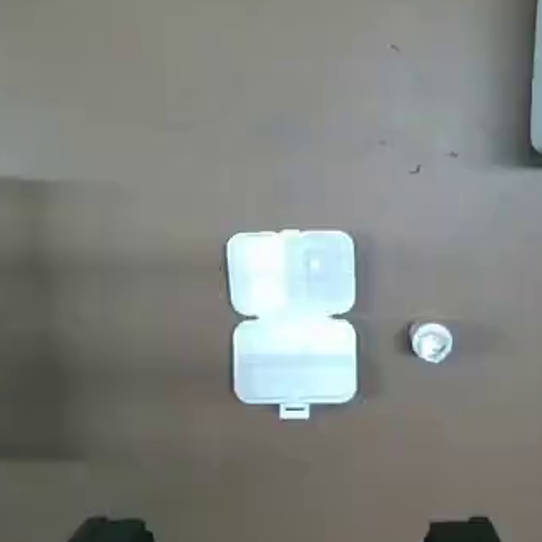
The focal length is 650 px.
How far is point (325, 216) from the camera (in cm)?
57.3
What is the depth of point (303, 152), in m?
0.563
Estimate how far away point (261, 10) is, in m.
0.541
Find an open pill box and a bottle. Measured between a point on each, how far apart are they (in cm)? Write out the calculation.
Open pill box: at (290, 320), depth ≈ 57.7 cm
Bottle: at (429, 343), depth ≈ 54.5 cm
Gap across the image ≈ 12.2 cm
Depth gap = 57.7 − 54.5 = 3.2 cm
Distance = √(gap across the image² + depth gap²) = √(12.2² + 3.2²) = 12.6 cm
